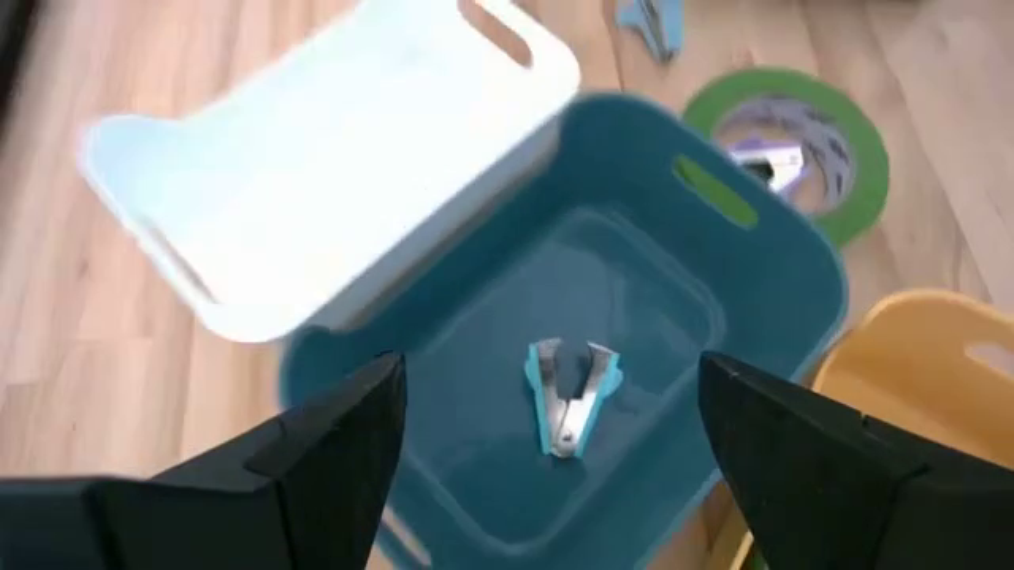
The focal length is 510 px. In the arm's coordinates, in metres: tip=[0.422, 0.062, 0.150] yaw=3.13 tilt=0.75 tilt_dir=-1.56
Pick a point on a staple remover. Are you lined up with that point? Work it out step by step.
Staple remover: at (575, 418)
Spot straight below the gripper: (541, 453)
Offset right in the image: about 0.017 m
Offset up in the image: about 0.014 m
Image right, in the arm's axes = (cos(yaw), sin(yaw)) = (cos(3.13), sin(3.13)) = (-1.000, 0.012)
Image up, in the arm's axes = (-sin(yaw), cos(yaw)) = (-0.012, -1.000)
Move = offset right * image right + offset up * image up = 0.017 * (-1.000, 0.012) + 0.014 * (-0.012, -1.000) = (-0.017, -0.014) m
Goal = tip + move = (0.422, 0.062) + (-0.017, -0.014) = (0.405, 0.048) m
Length of the move = sqrt((-0.017)^2 + (-0.014)^2) = 0.022 m
Lined up (within 0.02 m)? 0.022 >= 0.02, so no
